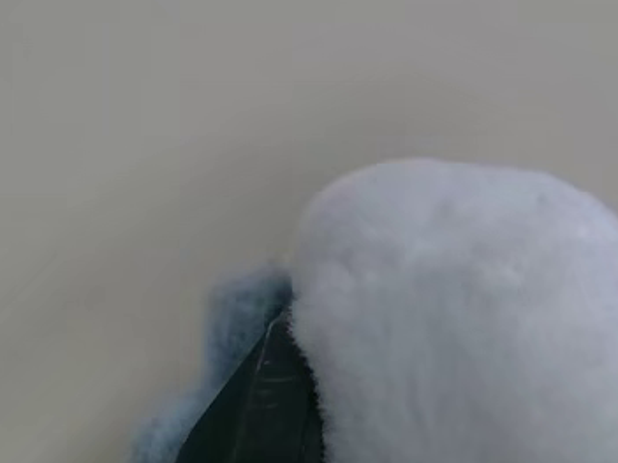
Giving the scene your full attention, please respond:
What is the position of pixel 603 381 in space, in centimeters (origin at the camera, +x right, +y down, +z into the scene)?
(2.8, 1.5, 6.4)

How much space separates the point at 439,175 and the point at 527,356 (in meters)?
0.027

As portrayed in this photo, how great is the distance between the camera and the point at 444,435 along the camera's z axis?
0.064 metres

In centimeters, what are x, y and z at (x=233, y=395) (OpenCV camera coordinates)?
(-0.7, 1.6, 7.0)

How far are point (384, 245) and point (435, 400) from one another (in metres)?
0.017

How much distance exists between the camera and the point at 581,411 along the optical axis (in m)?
0.063

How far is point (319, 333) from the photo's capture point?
0.071 m

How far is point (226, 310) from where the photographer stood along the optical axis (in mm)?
103

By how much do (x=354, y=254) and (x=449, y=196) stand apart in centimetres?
1.3

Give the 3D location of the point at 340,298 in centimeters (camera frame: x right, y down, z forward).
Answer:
(0.3, 0.7, 7.2)

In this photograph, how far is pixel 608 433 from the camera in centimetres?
6.2

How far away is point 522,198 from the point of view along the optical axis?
7.5cm

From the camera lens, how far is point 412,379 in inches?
2.62

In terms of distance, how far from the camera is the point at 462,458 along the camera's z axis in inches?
2.50

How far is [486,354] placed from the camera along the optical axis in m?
0.065
